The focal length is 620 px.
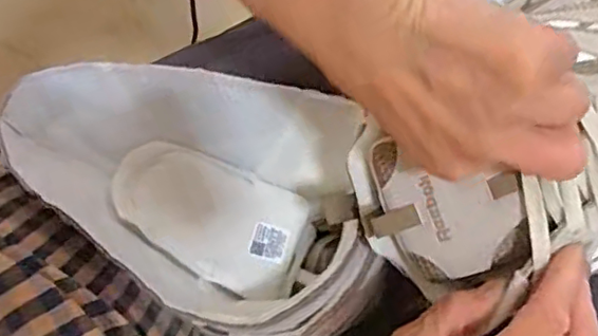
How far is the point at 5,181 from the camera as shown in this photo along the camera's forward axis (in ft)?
1.257

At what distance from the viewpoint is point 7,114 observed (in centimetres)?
37.9

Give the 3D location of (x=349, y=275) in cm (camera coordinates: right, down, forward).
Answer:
(2.9, 6.3, 36.3)

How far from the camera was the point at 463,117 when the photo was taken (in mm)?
232

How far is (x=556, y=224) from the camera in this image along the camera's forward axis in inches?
11.42

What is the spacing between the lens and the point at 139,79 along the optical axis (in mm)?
392

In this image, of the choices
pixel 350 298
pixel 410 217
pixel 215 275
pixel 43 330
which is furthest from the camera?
pixel 215 275

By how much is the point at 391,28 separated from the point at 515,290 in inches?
5.57

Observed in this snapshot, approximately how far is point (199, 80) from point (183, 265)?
0.120 m

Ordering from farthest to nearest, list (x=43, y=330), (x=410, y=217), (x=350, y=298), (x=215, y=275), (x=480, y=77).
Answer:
(x=215, y=275), (x=350, y=298), (x=410, y=217), (x=43, y=330), (x=480, y=77)

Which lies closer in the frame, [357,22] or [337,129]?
[357,22]

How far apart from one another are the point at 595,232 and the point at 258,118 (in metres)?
0.221

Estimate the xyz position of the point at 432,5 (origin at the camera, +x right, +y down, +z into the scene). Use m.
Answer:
(0.048, -0.058, 0.222)

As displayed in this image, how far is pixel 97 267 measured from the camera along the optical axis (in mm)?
359

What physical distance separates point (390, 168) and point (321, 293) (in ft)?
0.272

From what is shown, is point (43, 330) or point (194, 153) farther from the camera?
point (194, 153)

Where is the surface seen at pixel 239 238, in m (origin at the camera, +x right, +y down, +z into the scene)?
(-0.041, 0.048, 0.425)

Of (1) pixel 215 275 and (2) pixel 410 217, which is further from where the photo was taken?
(1) pixel 215 275

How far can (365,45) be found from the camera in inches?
8.98

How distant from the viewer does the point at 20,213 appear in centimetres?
36.7

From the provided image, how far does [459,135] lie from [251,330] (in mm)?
173

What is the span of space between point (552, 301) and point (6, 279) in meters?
0.234

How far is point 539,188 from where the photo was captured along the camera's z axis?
291 mm
